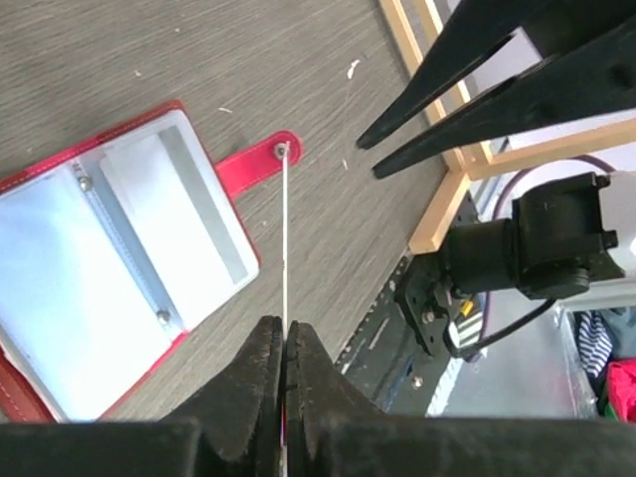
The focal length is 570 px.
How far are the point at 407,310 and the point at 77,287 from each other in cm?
28.8

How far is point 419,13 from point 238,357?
1.555ft

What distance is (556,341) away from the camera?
784 mm

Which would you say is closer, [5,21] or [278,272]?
[5,21]

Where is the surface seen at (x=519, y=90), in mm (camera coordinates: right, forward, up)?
(61, 178, 45)

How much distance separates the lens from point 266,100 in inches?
14.49

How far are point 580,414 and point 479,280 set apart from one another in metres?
0.446

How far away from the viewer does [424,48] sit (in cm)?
54.3

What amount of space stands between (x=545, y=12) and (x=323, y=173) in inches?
9.86

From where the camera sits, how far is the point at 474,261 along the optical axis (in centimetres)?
49.5

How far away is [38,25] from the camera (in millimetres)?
247

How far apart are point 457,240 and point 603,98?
0.357 m

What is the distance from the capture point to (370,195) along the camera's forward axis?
0.455m

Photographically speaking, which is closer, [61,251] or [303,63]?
[61,251]

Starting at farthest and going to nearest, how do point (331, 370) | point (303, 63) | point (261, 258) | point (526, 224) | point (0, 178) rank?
point (526, 224), point (303, 63), point (261, 258), point (0, 178), point (331, 370)

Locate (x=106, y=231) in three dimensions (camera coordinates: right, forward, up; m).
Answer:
(-0.093, 0.246, 0.003)

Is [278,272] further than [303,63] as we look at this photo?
No

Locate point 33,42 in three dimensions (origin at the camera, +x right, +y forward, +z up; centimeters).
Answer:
(-12.4, 24.4, 8.5)

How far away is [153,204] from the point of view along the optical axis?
0.857 ft

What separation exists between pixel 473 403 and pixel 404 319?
0.139 meters

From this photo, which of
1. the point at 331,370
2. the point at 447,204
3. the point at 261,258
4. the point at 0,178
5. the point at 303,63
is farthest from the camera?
the point at 447,204

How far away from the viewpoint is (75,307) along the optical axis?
0.227 meters

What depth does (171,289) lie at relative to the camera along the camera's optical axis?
263 millimetres
